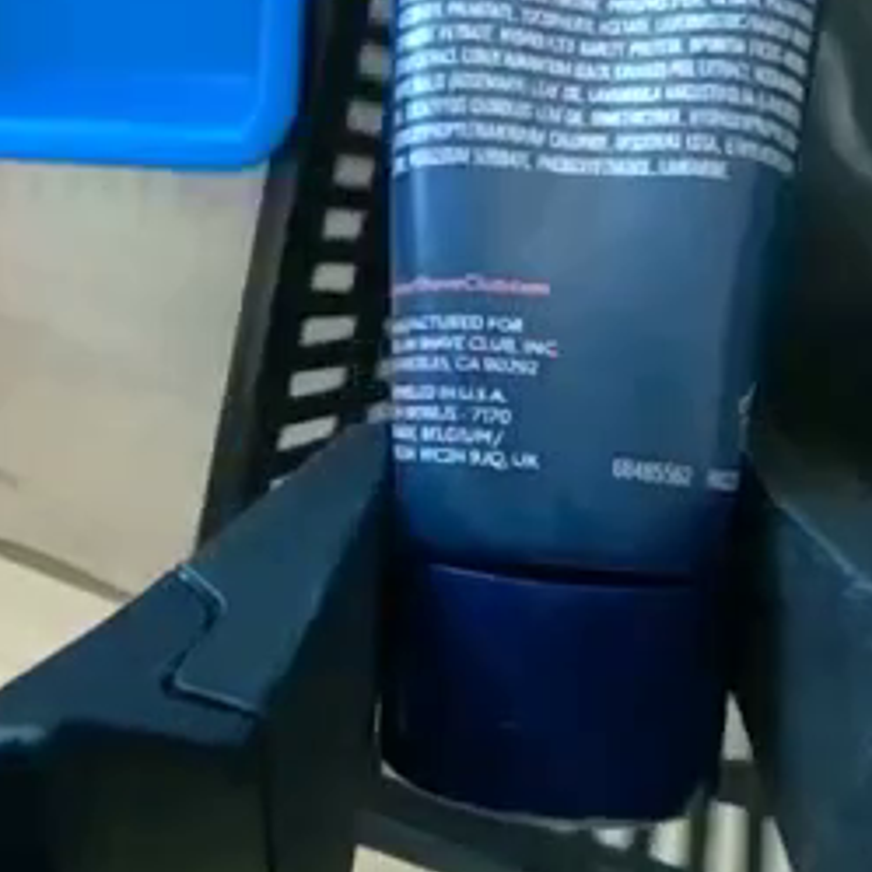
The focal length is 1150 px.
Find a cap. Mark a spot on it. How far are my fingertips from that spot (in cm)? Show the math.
Where the fingertips would meet: at (572, 489), depth ≈ 10.9 cm
Cap: at (555, 677), depth ≈ 8.9 cm
Forward = object depth - fingertip depth = 8.9 - 10.9 = -2.0 cm
Right of the fingertips ≈ -0.3 cm
Down from the fingertips ≈ 1.1 cm
Straight-line distance = √(forward² + right² + down²) = √((-2.0)² + (-0.3)² + 1.1²) = 2.3 cm
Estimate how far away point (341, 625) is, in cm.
7.7
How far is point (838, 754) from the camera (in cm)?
7.7
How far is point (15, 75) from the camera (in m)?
0.20
